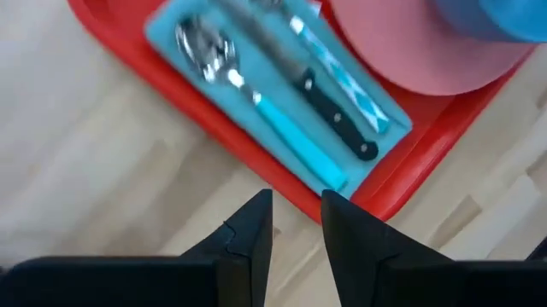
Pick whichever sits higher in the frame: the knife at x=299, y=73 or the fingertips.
the knife at x=299, y=73

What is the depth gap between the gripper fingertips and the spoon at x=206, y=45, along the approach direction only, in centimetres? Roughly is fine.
15 centimetres

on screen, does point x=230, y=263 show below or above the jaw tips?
below

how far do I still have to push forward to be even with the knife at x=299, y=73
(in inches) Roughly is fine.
6 inches

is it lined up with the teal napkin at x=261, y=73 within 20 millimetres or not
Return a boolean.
false

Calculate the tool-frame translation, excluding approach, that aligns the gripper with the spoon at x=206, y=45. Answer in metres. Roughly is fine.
0.07 metres to the left, 0.06 metres up

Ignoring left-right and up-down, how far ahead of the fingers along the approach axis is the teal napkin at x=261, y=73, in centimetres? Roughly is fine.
15 centimetres

